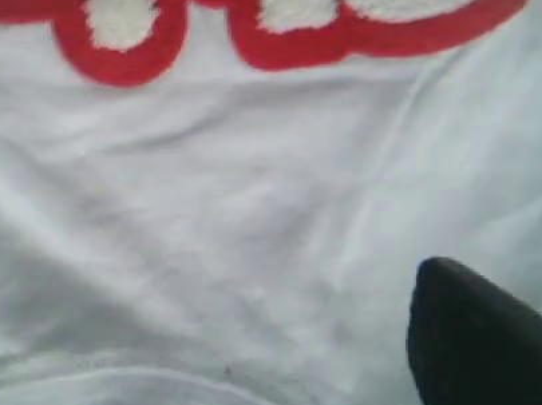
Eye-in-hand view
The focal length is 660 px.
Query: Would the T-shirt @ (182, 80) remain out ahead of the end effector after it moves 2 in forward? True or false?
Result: true
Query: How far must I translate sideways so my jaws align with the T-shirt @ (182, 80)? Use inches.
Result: 0.1 in to the right
